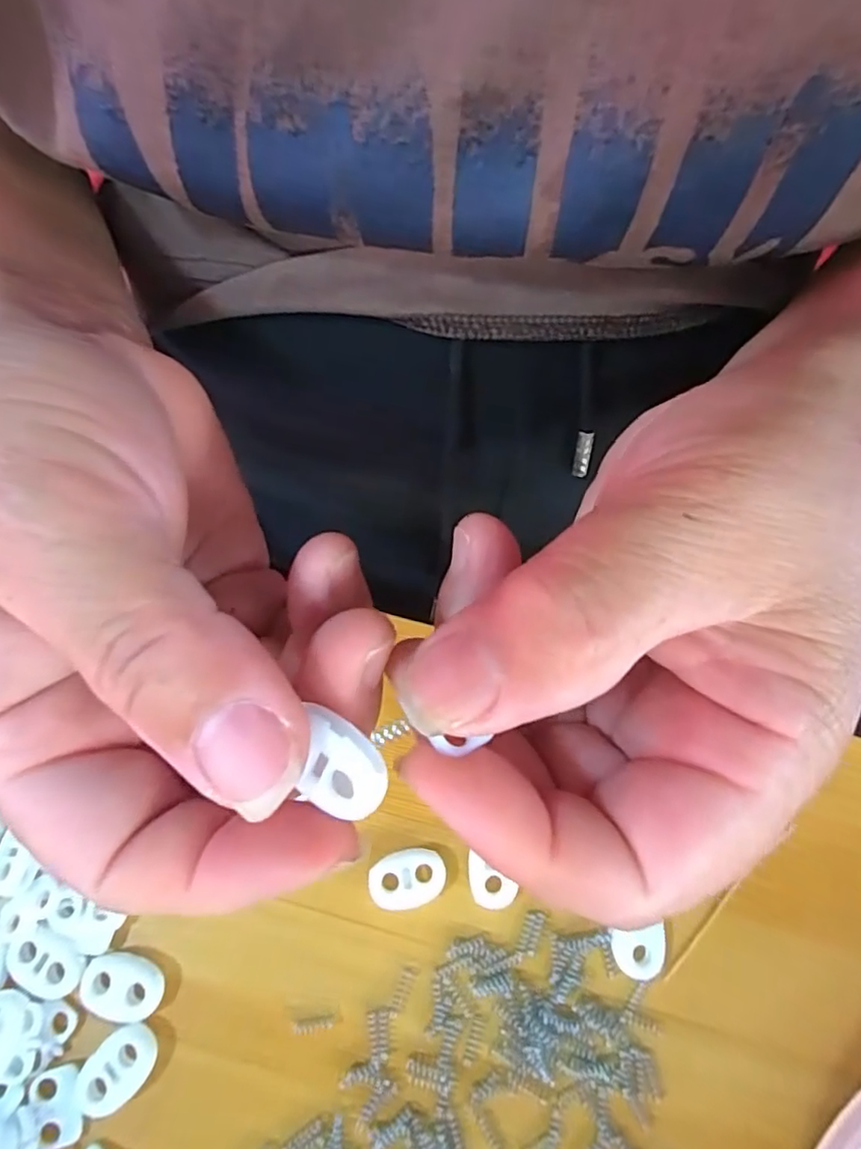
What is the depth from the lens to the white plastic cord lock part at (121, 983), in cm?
16.7
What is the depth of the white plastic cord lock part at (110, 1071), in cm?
16.1
